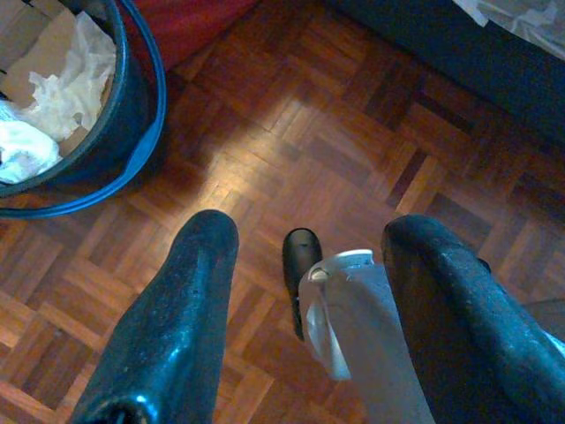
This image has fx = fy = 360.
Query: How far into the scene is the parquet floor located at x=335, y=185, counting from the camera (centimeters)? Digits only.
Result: 64.7
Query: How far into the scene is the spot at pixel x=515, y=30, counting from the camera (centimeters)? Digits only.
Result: 45.6
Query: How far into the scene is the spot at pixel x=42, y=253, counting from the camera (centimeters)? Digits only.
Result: 61.3
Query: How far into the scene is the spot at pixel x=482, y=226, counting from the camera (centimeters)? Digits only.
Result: 65.8
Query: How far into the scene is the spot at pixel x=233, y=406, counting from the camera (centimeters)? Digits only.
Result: 61.8
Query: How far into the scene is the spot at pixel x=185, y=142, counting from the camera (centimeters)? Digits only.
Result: 63.5
